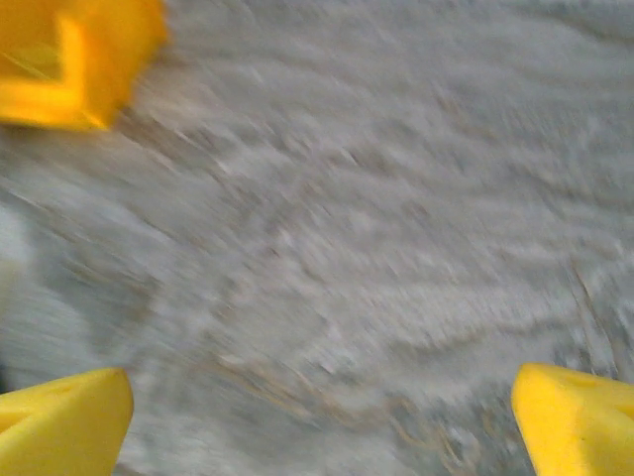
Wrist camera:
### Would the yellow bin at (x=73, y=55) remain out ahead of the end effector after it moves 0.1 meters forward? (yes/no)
Yes.

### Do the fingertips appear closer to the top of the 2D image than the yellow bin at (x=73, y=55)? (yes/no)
No.

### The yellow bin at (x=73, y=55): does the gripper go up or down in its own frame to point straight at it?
You'd move up.

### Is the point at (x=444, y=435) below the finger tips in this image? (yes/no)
Yes.

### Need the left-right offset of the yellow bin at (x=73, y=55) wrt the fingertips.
Approximately 16.3 centimeters to the left.

